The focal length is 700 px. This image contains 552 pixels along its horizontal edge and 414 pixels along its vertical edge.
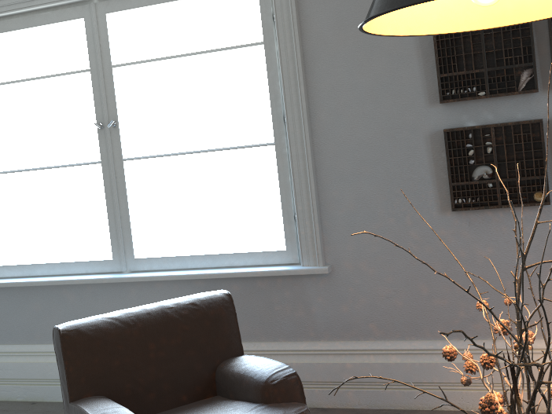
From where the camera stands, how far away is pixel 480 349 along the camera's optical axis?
354cm

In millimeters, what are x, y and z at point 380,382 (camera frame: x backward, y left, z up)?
(-3725, -553, -931)

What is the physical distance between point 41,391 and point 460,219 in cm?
282

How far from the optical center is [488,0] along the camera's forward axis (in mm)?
1286

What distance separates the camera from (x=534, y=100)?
3.31 meters

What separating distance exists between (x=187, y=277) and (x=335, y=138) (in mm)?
1167

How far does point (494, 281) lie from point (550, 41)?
1.21 metres

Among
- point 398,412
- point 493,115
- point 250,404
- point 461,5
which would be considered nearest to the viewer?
point 461,5

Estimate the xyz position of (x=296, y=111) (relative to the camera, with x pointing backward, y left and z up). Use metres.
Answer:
(-3.72, -0.11, 0.51)

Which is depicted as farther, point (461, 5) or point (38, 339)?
point (38, 339)

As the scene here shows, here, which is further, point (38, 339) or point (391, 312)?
point (38, 339)

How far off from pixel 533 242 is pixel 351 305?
3.28ft

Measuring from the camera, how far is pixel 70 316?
4412 mm

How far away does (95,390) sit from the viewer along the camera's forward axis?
2.94m

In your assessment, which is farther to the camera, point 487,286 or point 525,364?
point 487,286

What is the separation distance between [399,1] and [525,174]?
2.36m

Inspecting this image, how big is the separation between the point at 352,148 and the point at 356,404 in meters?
1.38

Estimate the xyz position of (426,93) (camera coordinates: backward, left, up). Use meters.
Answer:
(-3.49, -0.76, 0.58)

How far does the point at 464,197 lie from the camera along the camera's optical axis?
348cm

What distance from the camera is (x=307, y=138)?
145 inches

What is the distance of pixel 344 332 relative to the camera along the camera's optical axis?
380 cm

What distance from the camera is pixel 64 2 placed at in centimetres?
416

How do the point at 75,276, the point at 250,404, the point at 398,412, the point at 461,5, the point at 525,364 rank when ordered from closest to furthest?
the point at 525,364 → the point at 461,5 → the point at 250,404 → the point at 398,412 → the point at 75,276
